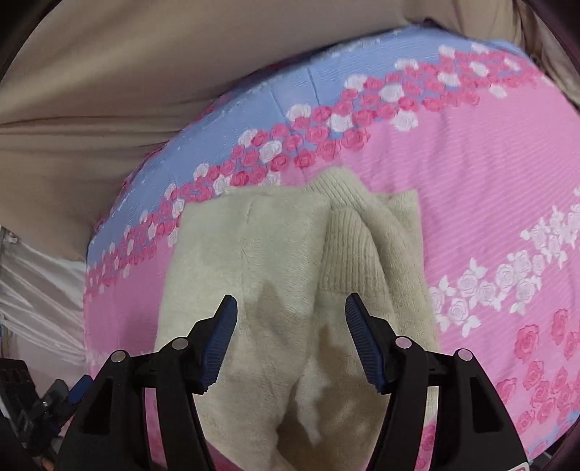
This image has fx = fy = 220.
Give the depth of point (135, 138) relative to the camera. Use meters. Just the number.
0.432
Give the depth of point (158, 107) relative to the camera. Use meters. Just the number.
0.374
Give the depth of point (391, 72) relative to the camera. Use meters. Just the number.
0.235
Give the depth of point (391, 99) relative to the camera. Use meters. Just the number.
0.229
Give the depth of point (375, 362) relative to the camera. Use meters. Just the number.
0.072
